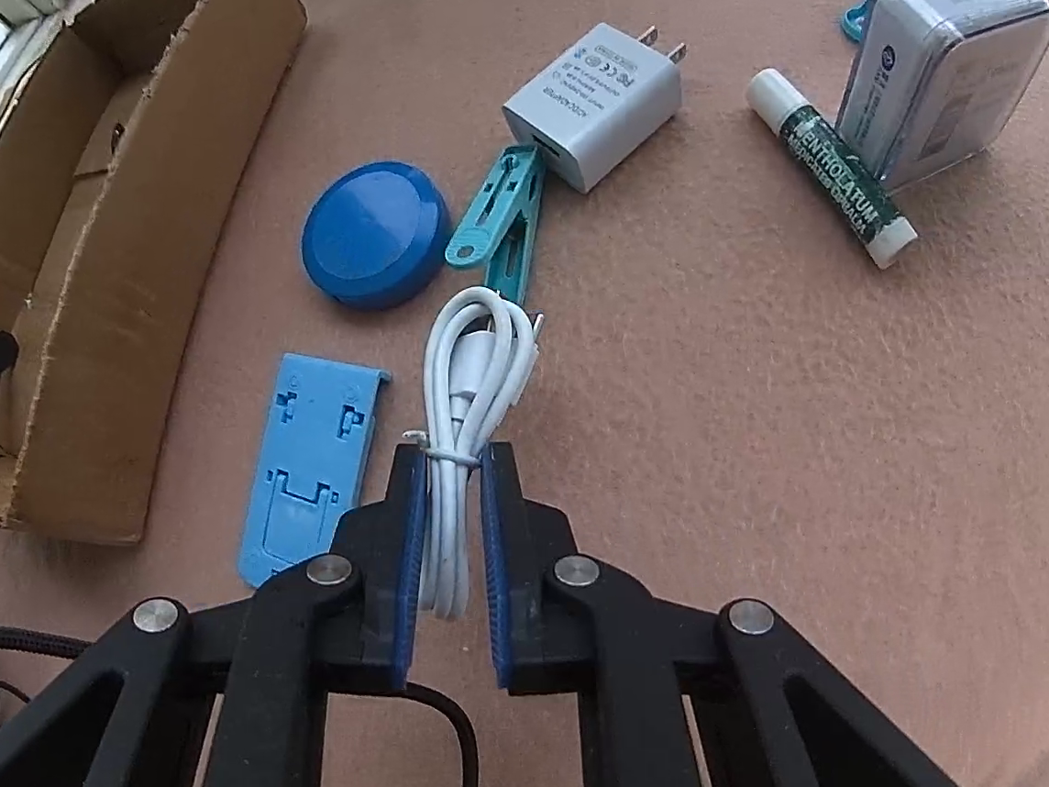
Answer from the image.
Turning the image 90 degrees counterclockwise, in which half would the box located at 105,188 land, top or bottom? bottom
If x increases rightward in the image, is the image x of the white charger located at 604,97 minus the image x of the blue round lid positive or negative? positive
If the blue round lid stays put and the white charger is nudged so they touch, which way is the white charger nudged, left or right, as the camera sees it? left
